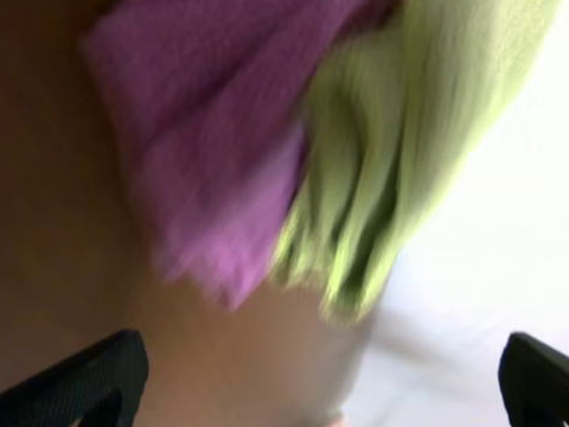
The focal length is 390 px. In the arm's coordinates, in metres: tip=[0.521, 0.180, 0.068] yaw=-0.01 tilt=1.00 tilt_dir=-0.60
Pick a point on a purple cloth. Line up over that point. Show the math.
Purple cloth: at (202, 64)
Where the gripper would land: (106, 183)
Offset right in the picture ≈ 0.035 m
Offset up in the picture ≈ 0.033 m
Picture right, in the arm's axes = (cos(yaw), sin(yaw)) = (cos(-0.01), sin(-0.01)) = (1.000, -0.010)
Picture up, in the arm's axes = (-sin(yaw), cos(yaw)) = (0.010, 1.000)
Move = offset right × picture right + offset up × picture up = 0.035 × (1.000, -0.010) + 0.033 × (0.010, 1.000) = (0.035, 0.033) m
Target = tip + move = (0.521, 0.180) + (0.035, 0.033) = (0.556, 0.213) m
Length of the move = √(0.035² + 0.033²) = 0.048 m
Lined up before the move (within 0.02 m)? 0.048 ≥ 0.02, so no
